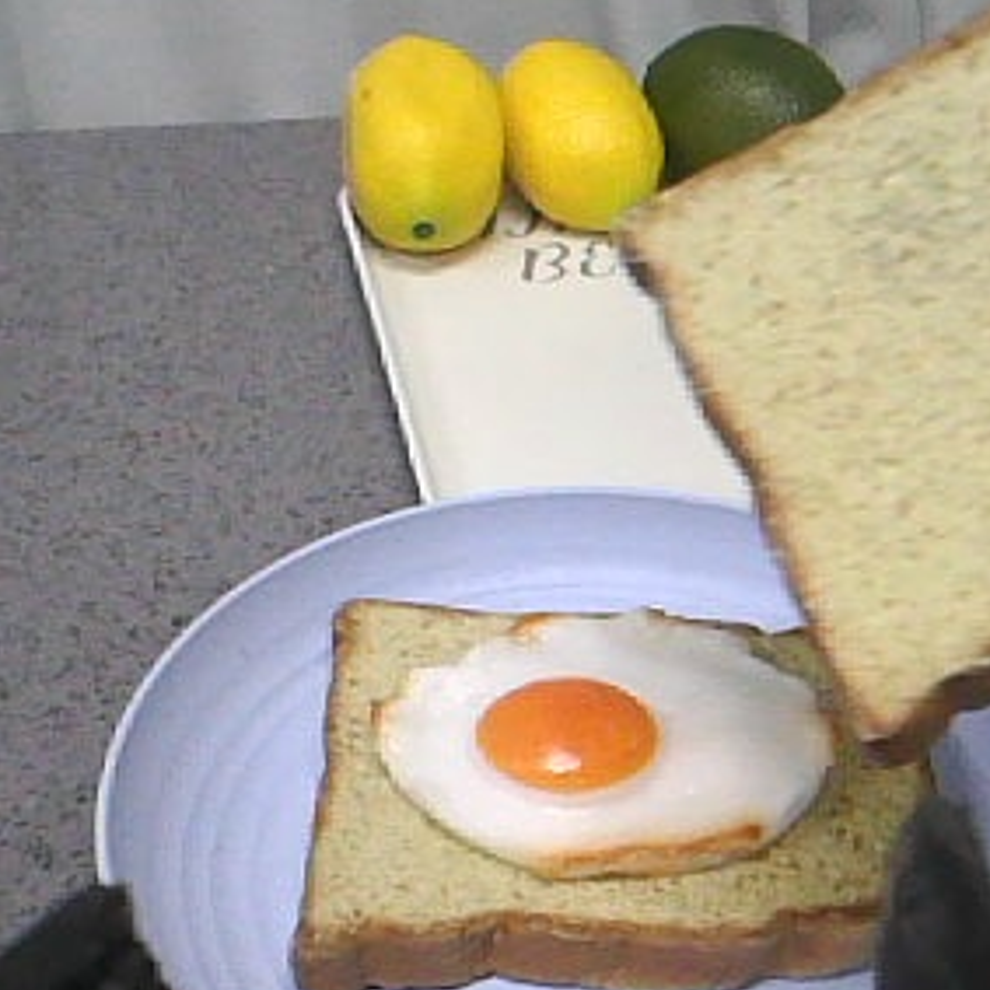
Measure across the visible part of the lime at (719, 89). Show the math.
Actual size ≈ 6.3 cm
Edge pixels: (658, 119), (809, 46)
Size in the image = sqrt((809 - 658)^2 + (119 - 46)^2) = 168 px
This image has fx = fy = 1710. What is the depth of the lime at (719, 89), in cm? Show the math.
Depth = focal length * actual size / size in the image = 1710 * 6.3 / 168 = 64.1 cm
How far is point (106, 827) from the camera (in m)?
0.366
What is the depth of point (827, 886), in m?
0.369
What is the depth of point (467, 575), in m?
0.463
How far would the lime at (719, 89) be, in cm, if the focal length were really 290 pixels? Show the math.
Depth = focal length * actual size / size in the image = 290 * 6.3 / 168 = 10.9 cm
